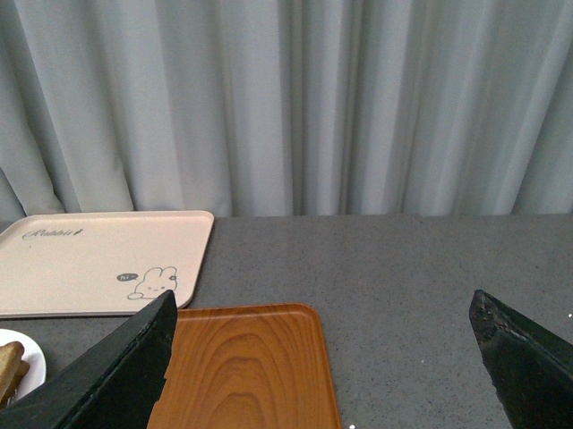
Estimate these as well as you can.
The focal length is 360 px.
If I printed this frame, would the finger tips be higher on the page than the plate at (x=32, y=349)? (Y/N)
Y.
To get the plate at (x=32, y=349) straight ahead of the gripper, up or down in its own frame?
In the gripper frame, pointing straight at the plate at (x=32, y=349) requires the gripper to move down.
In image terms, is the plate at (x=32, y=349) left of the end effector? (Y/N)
Y
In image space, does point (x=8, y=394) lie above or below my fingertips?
In the shot, point (x=8, y=394) is below the fingertips.
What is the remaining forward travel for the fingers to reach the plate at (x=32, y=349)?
For the fingertips to be even with the plate at (x=32, y=349), the arm must advance 0.198 m.
